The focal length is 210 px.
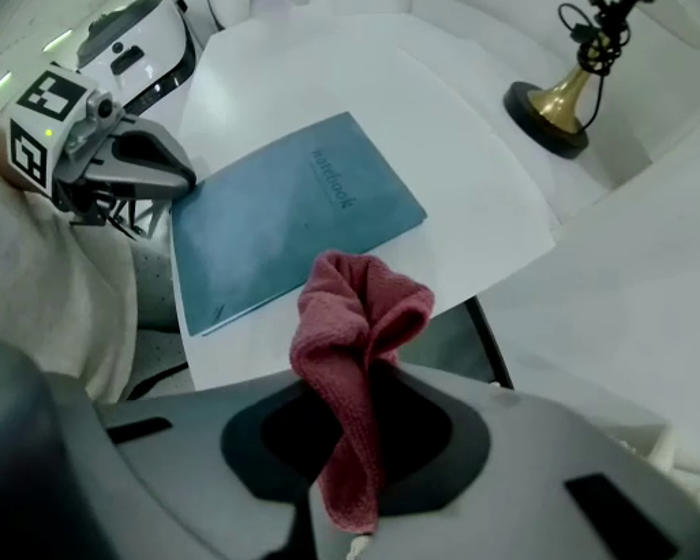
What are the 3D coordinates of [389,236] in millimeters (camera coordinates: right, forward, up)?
(32, 162, 35)

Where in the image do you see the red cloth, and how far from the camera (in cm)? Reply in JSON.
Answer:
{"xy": [358, 316], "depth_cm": 10.3}

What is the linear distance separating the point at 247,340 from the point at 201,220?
0.125 metres

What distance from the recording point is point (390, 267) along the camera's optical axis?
0.163 m

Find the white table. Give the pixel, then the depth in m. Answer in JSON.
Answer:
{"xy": [468, 124], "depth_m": 0.186}

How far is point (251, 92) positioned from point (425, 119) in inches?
9.94

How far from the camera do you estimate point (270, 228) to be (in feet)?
0.553

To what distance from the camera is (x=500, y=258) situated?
0.523ft

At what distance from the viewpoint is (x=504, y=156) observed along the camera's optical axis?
6.94 inches

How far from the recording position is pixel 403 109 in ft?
0.641

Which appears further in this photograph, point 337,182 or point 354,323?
point 337,182

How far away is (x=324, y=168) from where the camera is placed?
0.175 metres

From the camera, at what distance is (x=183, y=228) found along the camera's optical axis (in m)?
0.175

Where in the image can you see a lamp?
[576,84]

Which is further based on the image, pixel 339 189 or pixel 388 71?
pixel 388 71

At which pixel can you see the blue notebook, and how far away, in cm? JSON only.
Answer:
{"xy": [289, 213], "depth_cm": 17.0}

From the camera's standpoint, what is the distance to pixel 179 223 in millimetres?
176

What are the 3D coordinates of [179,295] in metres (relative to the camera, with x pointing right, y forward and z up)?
(-0.164, 0.169, -0.018)

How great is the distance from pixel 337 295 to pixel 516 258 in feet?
0.558

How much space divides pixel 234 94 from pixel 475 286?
0.407 meters

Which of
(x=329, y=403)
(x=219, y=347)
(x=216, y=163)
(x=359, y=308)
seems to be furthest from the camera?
(x=216, y=163)
